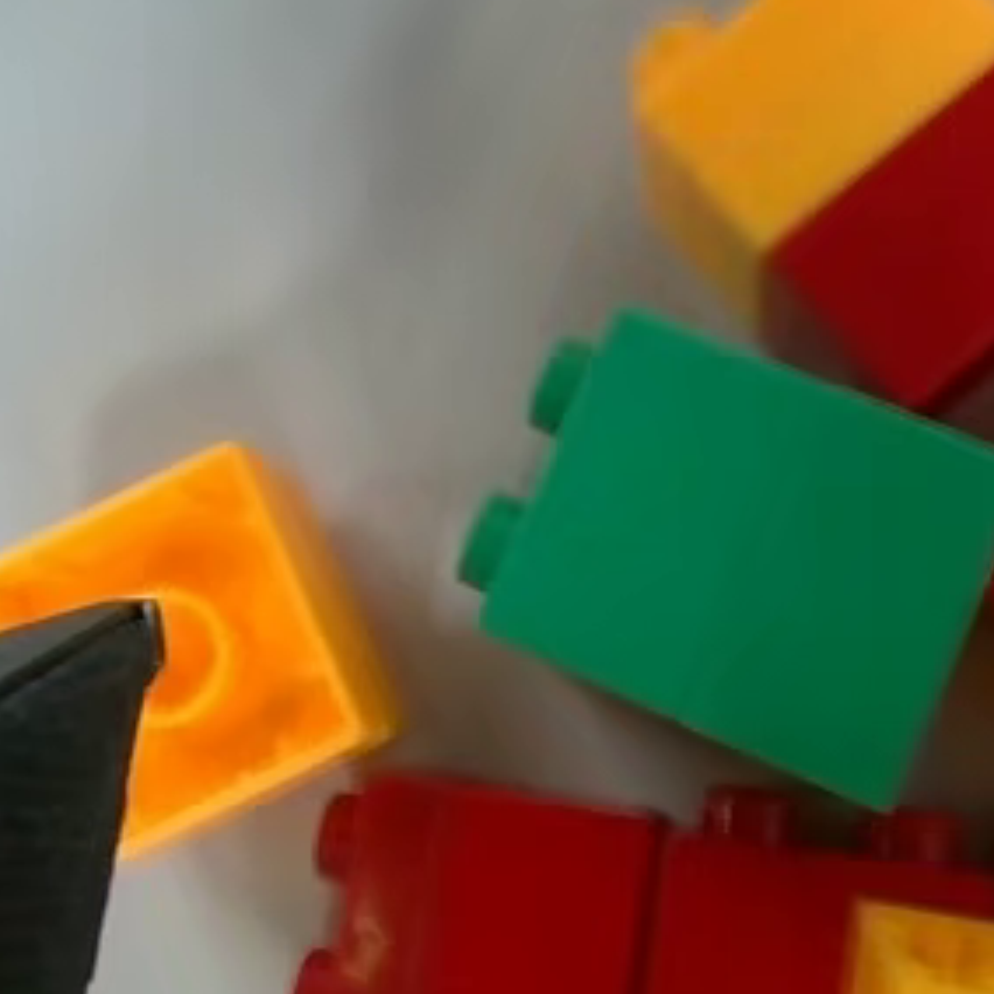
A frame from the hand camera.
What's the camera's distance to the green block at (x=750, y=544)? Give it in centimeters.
About 11.0 centimeters
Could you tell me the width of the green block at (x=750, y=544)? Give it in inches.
About 1.4 inches
